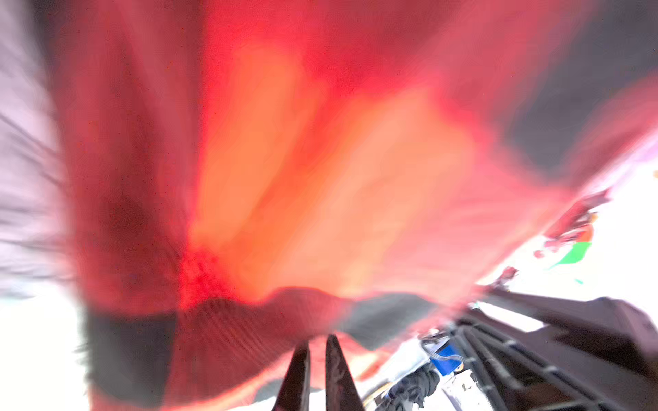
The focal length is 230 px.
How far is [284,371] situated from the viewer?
0.09 m

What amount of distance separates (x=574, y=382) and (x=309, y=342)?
127 millimetres

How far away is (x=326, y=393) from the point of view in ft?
0.22

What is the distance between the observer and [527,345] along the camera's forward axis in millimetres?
115

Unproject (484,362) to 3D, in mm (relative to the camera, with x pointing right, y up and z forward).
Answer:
(93, -81, 131)

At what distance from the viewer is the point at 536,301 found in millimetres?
127

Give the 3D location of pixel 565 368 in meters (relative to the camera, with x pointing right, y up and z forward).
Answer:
(0.115, -0.070, 0.108)

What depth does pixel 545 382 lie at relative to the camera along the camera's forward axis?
11.4 cm

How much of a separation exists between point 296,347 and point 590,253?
2.123 feet

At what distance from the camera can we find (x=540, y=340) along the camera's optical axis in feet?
0.38

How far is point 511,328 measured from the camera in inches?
4.72

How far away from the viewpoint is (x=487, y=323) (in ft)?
0.41

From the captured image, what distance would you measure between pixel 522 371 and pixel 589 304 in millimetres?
50

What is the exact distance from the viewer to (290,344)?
0.09 meters

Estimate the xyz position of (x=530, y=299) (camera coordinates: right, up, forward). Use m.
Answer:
(0.117, -0.047, 0.128)
